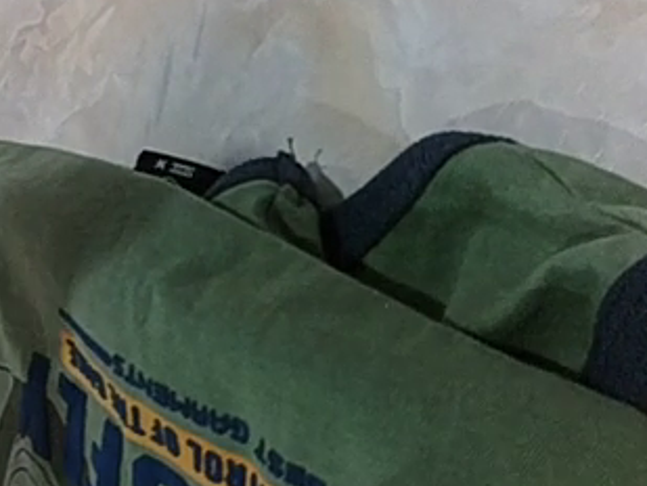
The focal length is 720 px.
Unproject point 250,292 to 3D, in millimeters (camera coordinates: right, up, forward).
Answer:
(-14, -9, 132)

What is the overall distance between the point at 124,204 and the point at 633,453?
0.117 m

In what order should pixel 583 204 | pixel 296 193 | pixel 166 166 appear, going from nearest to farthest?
pixel 583 204, pixel 296 193, pixel 166 166

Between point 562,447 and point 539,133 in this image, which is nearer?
point 562,447

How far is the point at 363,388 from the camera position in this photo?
115 millimetres

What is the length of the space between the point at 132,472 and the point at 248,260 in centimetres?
5.7

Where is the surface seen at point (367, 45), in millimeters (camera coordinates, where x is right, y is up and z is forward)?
(11, 49, 174)

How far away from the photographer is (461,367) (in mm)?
111

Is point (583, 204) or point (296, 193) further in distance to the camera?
point (296, 193)

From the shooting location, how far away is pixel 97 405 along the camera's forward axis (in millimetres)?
158

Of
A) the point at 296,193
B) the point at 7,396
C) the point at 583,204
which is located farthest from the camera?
the point at 7,396

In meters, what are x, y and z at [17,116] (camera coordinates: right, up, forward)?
(-0.131, 0.055, 0.284)

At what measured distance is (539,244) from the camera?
0.408 feet

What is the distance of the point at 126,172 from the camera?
0.540 ft

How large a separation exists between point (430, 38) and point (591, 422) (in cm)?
9.9

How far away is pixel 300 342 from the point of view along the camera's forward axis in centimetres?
12.3

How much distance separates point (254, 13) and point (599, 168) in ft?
0.371

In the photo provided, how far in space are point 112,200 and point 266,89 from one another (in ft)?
0.188

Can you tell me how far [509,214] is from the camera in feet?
0.427

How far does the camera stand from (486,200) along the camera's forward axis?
13.4 centimetres

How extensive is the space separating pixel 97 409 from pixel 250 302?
55mm

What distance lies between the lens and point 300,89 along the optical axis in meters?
0.186

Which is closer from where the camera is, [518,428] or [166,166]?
[518,428]
